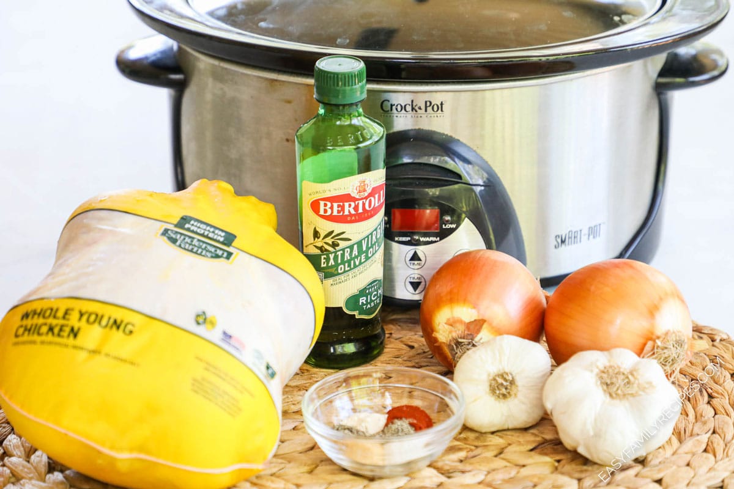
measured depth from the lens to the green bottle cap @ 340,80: 84 cm
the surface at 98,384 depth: 76 cm
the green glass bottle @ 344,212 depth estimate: 87 cm
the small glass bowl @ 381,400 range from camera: 87 cm
